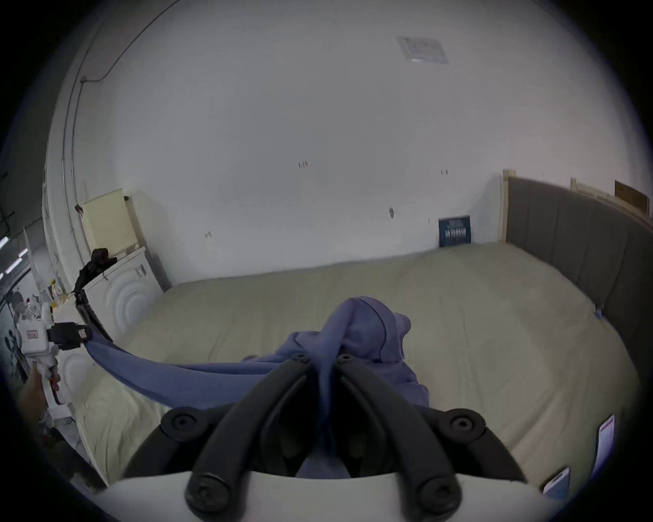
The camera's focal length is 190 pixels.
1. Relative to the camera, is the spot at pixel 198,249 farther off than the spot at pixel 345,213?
yes
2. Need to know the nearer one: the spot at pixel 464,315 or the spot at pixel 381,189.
spot at pixel 464,315
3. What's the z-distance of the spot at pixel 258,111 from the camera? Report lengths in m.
0.667
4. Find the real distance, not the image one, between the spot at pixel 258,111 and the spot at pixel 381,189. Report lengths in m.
0.663
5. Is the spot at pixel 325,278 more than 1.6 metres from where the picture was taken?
no
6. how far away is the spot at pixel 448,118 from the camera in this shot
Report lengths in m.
0.582
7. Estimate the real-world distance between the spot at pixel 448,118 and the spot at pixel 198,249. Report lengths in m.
1.501
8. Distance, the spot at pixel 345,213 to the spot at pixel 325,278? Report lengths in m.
0.301
